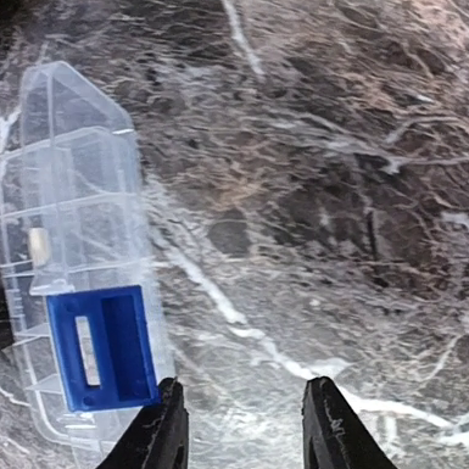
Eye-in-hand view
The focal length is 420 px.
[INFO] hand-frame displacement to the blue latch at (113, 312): Left by 2.9 cm, up by 2.5 cm, forward by 0.3 cm
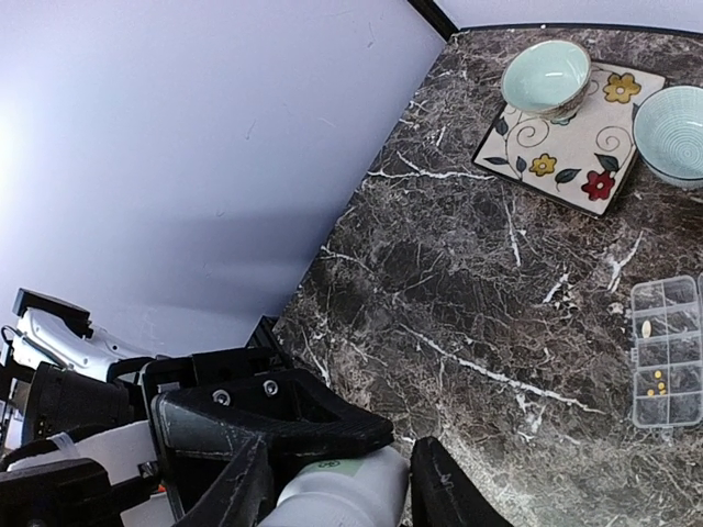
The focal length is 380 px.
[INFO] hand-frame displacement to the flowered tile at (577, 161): Right by 26.6 cm, up by 3.7 cm, forward by 31.4 cm
